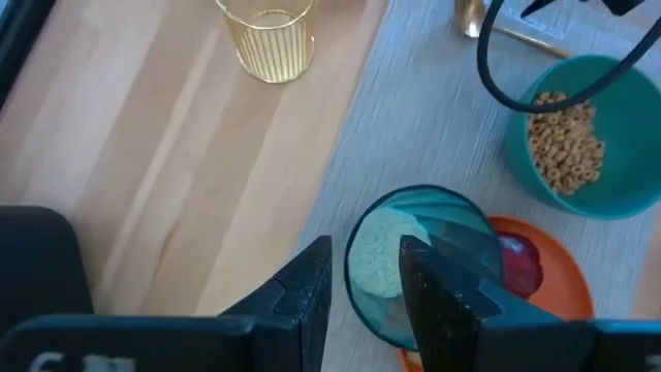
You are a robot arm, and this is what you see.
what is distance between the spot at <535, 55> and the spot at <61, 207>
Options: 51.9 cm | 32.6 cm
51.9 cm

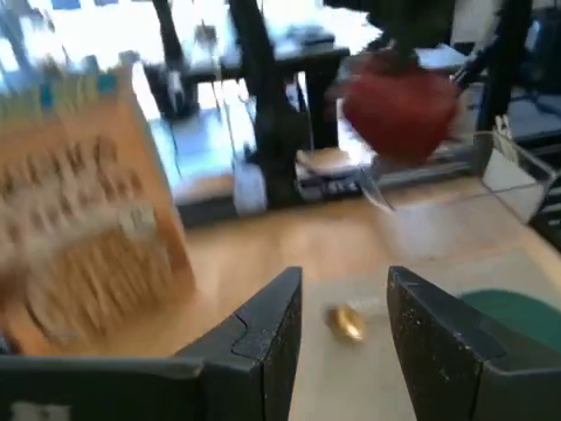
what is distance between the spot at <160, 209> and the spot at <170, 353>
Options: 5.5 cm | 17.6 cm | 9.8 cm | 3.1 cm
17.6 cm

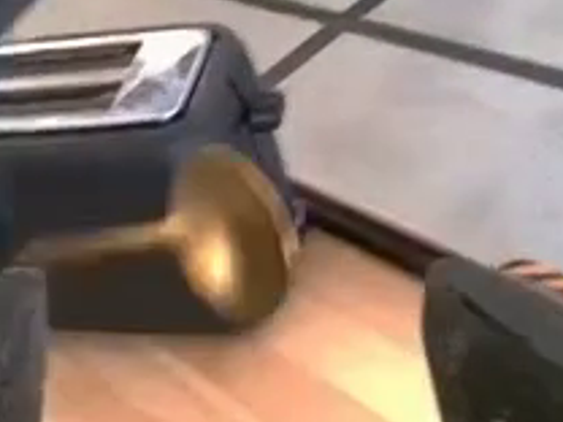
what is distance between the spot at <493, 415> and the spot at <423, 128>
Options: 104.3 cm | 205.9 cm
205.9 cm

